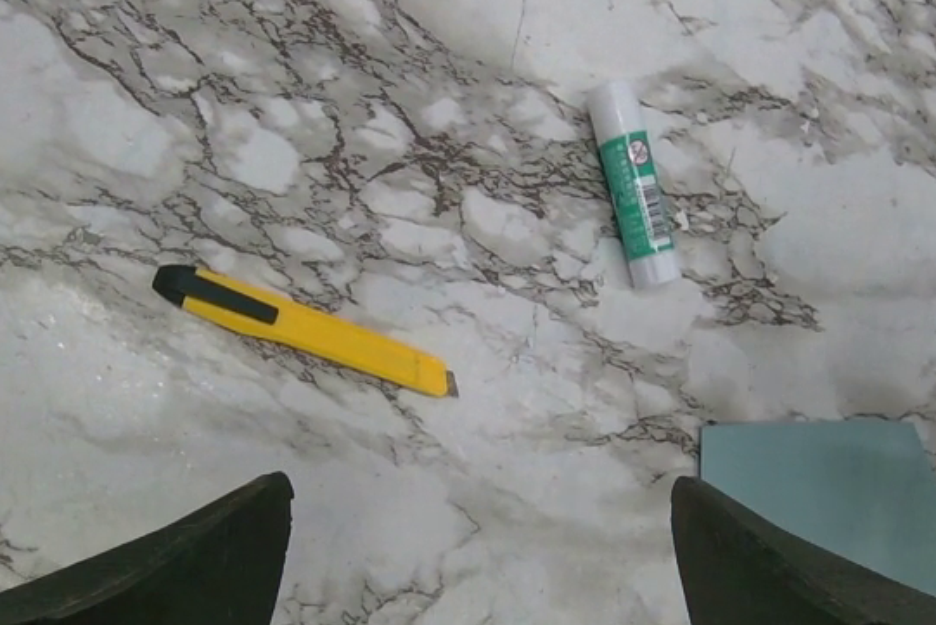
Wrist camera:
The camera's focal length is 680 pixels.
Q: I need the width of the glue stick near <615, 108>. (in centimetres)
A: 1.8 centimetres.
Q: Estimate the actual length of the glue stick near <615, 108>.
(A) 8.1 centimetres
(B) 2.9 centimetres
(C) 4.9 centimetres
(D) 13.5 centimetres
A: A
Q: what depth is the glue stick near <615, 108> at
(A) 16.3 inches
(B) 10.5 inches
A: B
